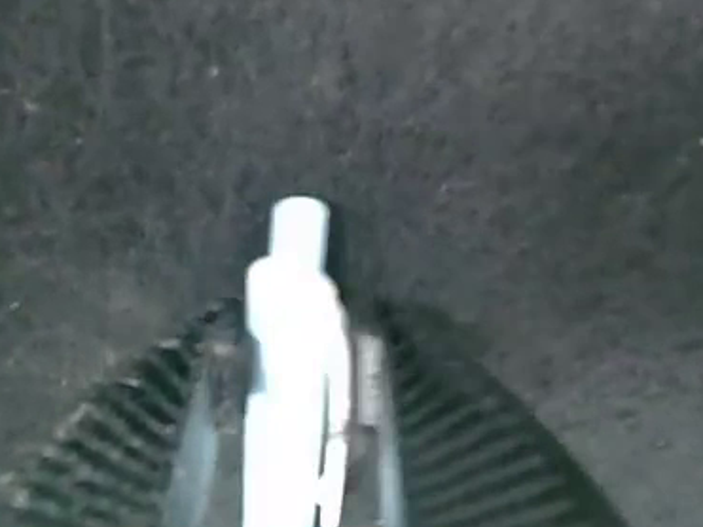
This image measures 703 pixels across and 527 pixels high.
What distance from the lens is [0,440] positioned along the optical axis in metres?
0.14

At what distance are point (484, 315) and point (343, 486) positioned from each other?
0.04m

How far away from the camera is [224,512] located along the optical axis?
143mm

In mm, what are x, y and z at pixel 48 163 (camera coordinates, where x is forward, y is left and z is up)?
(113, 41, 13)

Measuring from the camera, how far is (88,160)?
0.370 ft

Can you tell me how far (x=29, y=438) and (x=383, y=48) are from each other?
0.09 metres

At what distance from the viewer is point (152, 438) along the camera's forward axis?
0.10 meters

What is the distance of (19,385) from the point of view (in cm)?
13.5

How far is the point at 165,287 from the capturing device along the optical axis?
0.406 feet

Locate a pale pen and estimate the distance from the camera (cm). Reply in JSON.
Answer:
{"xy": [288, 488], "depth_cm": 13.4}

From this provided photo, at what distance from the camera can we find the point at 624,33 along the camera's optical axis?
0.10 meters

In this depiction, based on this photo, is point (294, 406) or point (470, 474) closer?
point (470, 474)

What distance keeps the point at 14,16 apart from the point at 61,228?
3.0 cm

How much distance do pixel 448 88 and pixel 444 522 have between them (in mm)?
51

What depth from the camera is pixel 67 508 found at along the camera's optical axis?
0.299ft

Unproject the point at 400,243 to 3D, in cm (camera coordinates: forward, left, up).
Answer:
(11.9, -0.7, 0.3)

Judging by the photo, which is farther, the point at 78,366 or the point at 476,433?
the point at 78,366
